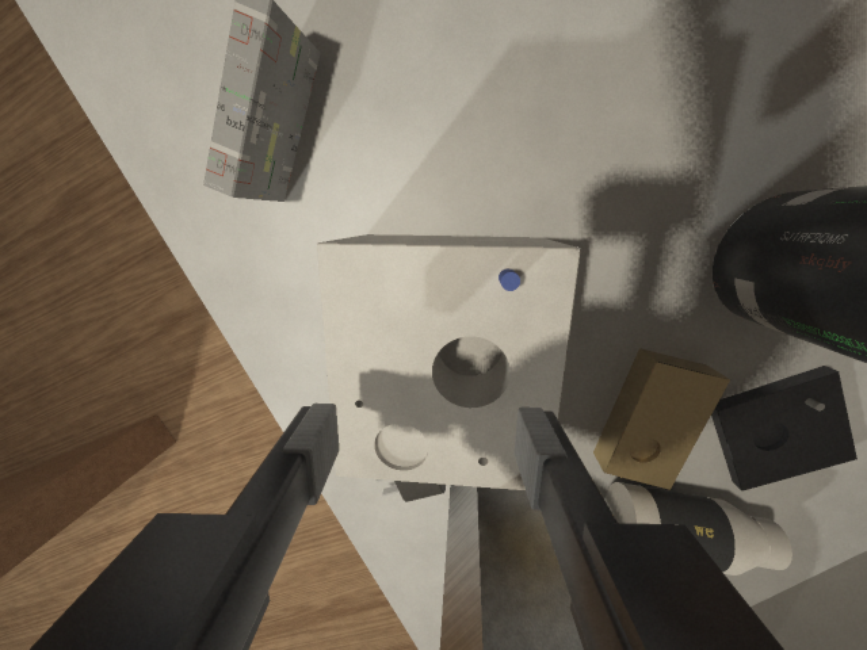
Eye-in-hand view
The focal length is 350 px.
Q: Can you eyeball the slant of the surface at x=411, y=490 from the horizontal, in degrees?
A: 2°
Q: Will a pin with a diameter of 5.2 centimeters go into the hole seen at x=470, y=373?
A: no
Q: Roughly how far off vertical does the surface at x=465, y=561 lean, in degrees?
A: 0°
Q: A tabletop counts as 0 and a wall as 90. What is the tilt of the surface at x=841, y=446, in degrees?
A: 0°
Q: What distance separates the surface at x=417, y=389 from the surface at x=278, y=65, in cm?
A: 16.6 centimeters
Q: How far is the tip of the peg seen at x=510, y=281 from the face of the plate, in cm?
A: 1.1 centimeters
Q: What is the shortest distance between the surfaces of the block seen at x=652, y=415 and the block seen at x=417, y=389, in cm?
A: 5.7 centimeters
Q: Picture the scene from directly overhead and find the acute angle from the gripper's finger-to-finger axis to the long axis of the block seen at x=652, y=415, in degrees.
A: 78°
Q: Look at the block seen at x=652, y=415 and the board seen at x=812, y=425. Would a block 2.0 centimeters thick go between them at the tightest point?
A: no
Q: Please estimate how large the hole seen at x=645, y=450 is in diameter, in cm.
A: 1.9 centimeters
